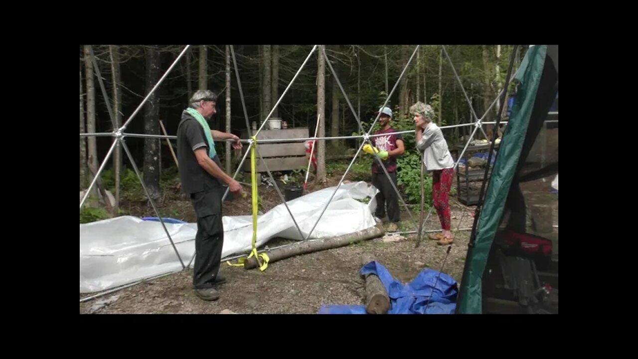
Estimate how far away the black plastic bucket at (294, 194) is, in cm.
735.9
